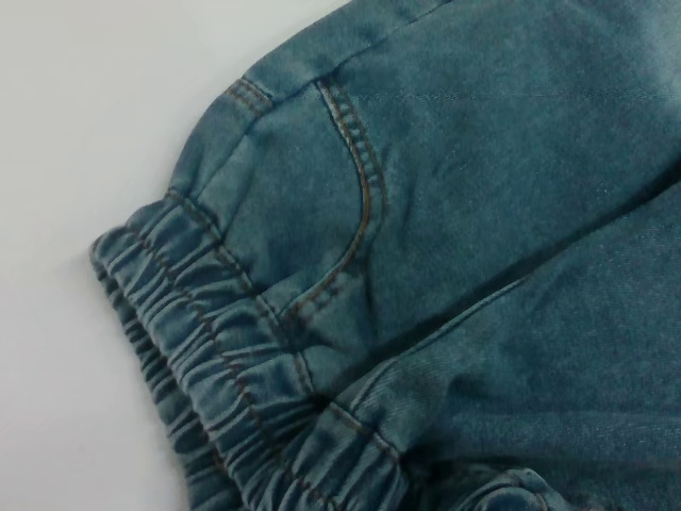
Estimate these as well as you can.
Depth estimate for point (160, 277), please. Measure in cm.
24.9 centimetres
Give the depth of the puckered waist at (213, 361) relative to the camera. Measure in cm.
23.5 centimetres
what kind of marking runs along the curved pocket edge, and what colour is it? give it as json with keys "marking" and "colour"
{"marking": "stitching", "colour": "brown"}
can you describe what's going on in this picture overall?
a blue denim garment with a gathered elastic waistband is lying on a plain pale surface. a curved pocket with brown stitching shows near the waistband, and the fabric has some folds running through it. the garment runs off the right and bottom of the view.
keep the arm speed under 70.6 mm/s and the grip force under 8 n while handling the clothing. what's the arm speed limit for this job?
70.6 mm/s
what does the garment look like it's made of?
it looks like it's made of denim.
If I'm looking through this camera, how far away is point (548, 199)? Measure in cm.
26.9 centimetres
